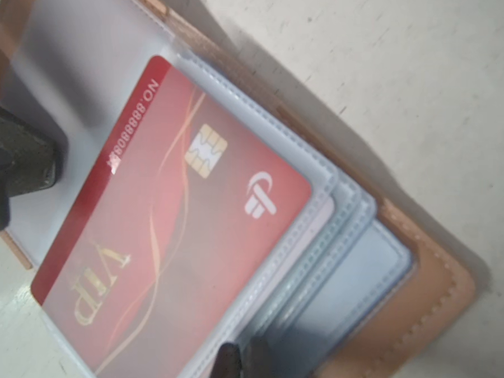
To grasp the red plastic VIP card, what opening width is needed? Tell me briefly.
I'd estimate 5.4 cm.
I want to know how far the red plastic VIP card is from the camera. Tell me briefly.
I'd say 9.7 cm.
